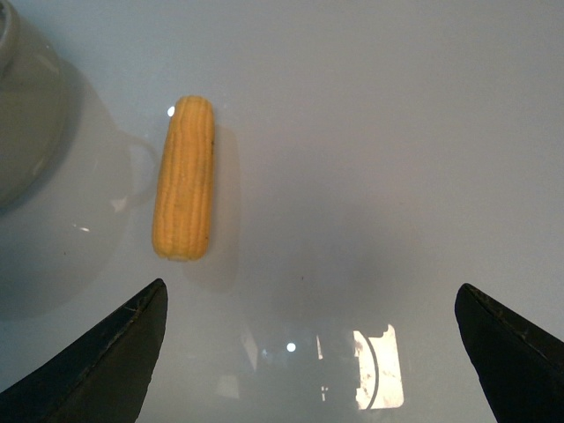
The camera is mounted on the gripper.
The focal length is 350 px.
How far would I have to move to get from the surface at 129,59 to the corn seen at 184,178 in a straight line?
8.0 inches
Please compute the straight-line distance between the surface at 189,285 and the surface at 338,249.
5.8 inches
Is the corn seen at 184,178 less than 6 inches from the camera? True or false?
false
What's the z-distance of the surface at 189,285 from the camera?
13.3 inches
